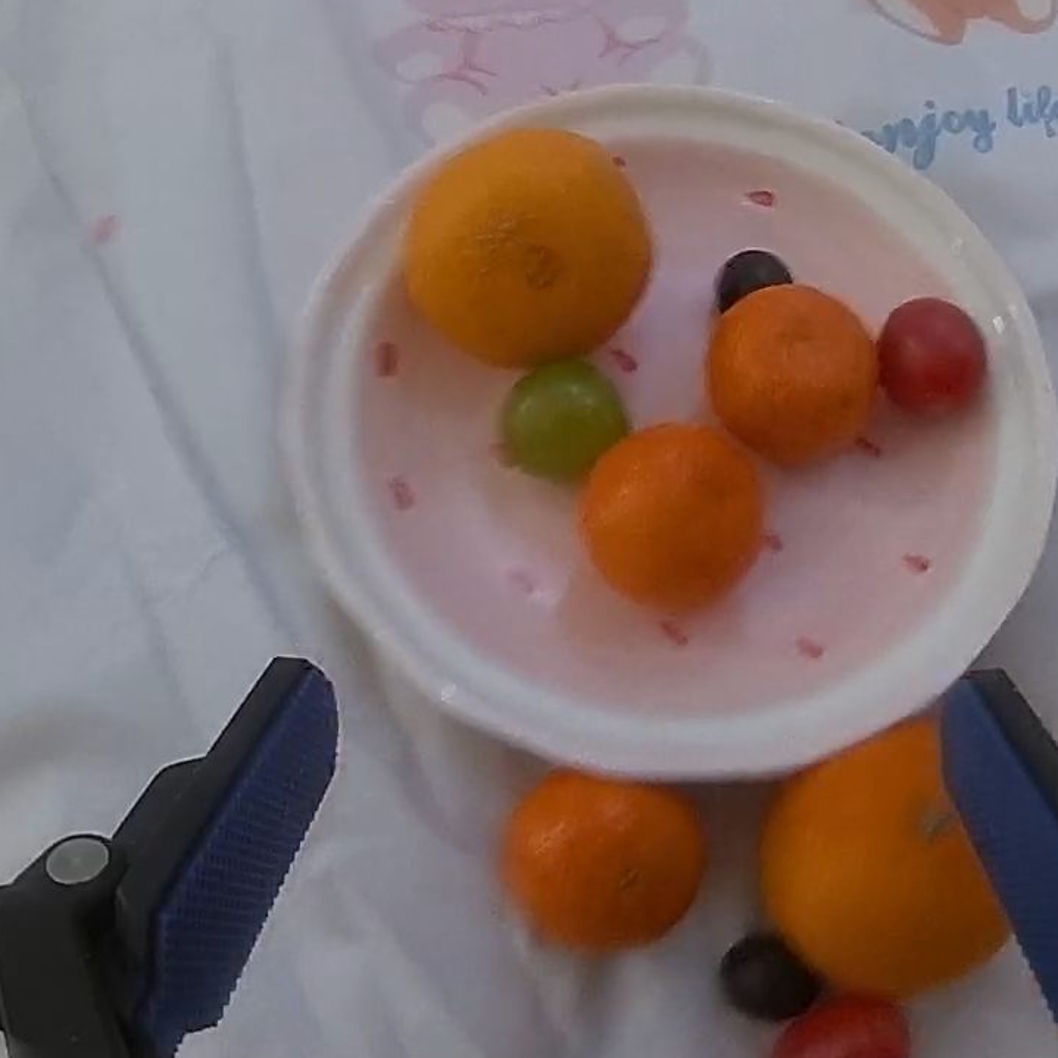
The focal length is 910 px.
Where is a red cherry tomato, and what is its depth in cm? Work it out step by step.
Position in the image: (933, 355)
Endpoints: (928, 297), (937, 419)
Size in pixels = sqrt((937 - 928)^2 + (419 - 297)^2) = 122 px
Physical size: about 3.2 cm
Depth = focal length * physical size / size in pixels = 910 * 3.2 / 122 = 23.9 cm
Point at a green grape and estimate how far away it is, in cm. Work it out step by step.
Position in the image: (565, 417)
Endpoints: (515, 467), (603, 374)
Size in pixels = sqrt((603 - 515)^2 + (467 - 374)^2) = 128 px
Physical size: about 3.1 cm
Depth = focal length * physical size / size in pixels = 910 * 3.1 / 128 = 22.0 cm
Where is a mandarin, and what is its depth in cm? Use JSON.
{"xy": [605, 858], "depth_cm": 16.8}
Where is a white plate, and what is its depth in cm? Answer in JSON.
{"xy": [337, 436], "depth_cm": 21.4}
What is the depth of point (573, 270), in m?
0.212
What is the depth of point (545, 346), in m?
0.221
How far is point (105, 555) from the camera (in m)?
0.198
